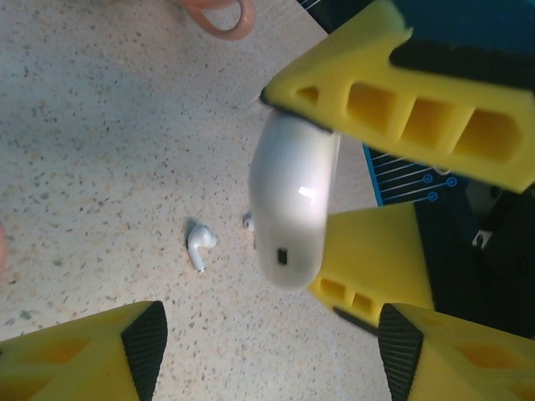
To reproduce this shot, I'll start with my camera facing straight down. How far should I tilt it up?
56 deg
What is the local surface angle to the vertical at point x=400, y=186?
0 deg
